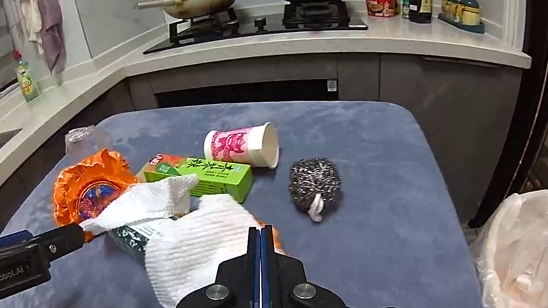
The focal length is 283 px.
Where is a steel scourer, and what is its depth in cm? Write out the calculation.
Position in the image: (314, 181)
Edge pixels: (315, 158), (315, 221)
Span in the image = 221 - 158 = 63 px
Physical span ≈ 6.7 cm
Depth = focal length · physical span / span in the image = 283 · 6.7 / 63 = 30.1 cm
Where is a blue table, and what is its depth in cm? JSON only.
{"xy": [387, 248], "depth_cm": 25.2}
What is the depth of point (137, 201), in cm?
25.2
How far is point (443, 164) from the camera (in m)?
0.820
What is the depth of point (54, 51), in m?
0.771
